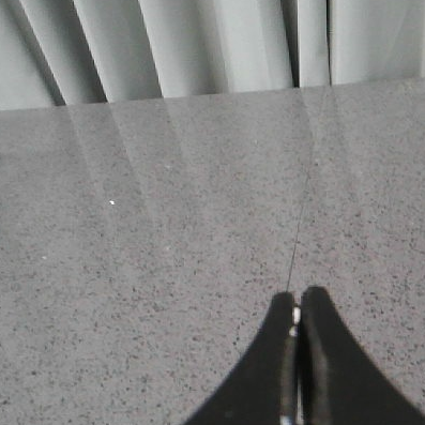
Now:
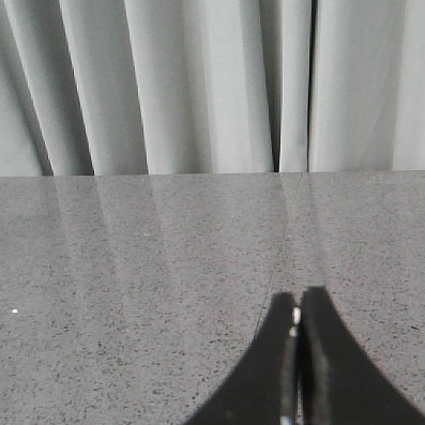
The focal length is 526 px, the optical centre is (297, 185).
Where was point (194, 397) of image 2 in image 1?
[235, 342]
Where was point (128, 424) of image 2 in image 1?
[172, 374]
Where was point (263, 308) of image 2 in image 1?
[296, 245]
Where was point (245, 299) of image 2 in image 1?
[277, 233]
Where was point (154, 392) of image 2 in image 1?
[194, 338]
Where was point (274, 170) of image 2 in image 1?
[294, 85]
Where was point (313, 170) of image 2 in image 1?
[336, 82]
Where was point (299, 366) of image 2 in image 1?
on the gripper
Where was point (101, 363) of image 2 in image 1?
[137, 310]
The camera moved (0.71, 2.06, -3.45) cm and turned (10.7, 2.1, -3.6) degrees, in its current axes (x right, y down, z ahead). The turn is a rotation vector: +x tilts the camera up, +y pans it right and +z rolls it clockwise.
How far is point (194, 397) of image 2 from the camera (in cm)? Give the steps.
Same point in image 1: (235, 342)
Lens distortion: small
Without the rotation = (235, 342) rotated by (-10.7, -2.1, 3.6) degrees = (196, 453)
Shift in y = 453 − 397 = 56 px
Pixels from centre = 453 − 185 = 268 px
Depth = (focal length × move down − pixels from centre × move ahead) ÷ shift = (526 × 2.06 − 268 × (-3.45)) ÷ 56 = (1083.56 − (-924.6)) ÷ 56 = 2008.16 ÷ 56 = 35.9 cm
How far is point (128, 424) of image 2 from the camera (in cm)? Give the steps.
Same point in image 1: (172, 374)
Lens distortion: small
Without the rotation = (172, 374) rotated by (-10.7, -2.1, 3.6) degrees = (123, 487)
Shift in y = 487 − 424 = 63 px
Pixels from centre = 487 − 185 = 302 px
Depth = (focal length × move down − pixels from centre × move ahead) ÷ shift = (526 × 2.06 − 302 × (-3.45)) ÷ 63 = (1083.56 − (-1041.9)) ÷ 63 = 2125.46 ÷ 63 = 33.7 cm
